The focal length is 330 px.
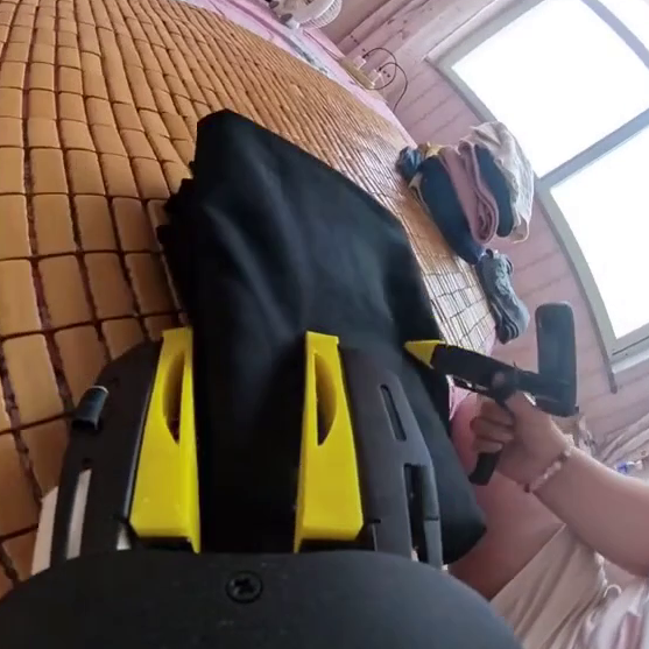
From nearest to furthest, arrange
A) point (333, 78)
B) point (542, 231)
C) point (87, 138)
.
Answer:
point (87, 138)
point (333, 78)
point (542, 231)

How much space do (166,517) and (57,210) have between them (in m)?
0.18

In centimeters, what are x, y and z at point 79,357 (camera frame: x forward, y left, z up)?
(12.7, 11.7, -1.6)

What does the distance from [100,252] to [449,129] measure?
2.16 metres

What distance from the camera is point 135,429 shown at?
0.231ft

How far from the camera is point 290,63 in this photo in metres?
0.68

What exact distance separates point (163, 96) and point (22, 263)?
25.8 cm

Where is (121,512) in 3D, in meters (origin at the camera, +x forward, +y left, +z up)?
(0.052, 0.041, -0.040)

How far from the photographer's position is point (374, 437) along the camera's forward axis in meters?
0.08

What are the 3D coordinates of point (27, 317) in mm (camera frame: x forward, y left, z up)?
(112, 139, 4)

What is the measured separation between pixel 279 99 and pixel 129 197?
16.96 inches

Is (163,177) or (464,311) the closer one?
(163,177)

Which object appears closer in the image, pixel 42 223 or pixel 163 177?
pixel 42 223

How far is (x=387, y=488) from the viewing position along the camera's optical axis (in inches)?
2.81

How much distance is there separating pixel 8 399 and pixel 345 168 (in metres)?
0.58

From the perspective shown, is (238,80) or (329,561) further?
(238,80)

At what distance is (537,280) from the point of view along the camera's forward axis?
1737 mm

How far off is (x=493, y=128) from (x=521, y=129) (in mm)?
1372

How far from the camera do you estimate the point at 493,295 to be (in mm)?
947

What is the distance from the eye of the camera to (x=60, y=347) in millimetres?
121

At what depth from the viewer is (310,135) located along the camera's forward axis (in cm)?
51.1

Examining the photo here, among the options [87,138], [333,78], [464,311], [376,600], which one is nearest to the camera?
[376,600]

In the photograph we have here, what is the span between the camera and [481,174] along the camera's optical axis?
2.460 ft
